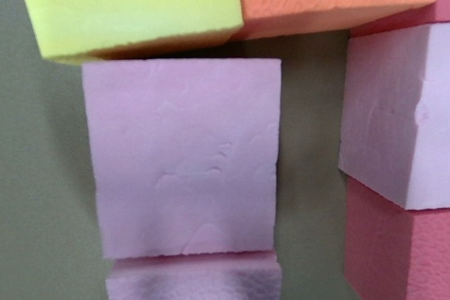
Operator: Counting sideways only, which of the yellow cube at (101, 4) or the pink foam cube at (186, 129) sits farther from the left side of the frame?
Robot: the pink foam cube
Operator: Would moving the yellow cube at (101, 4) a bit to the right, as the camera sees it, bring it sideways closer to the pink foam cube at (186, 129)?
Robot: yes
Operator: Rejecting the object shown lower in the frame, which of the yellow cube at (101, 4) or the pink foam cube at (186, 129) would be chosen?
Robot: the yellow cube
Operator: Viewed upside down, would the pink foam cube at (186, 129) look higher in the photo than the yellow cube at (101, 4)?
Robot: yes
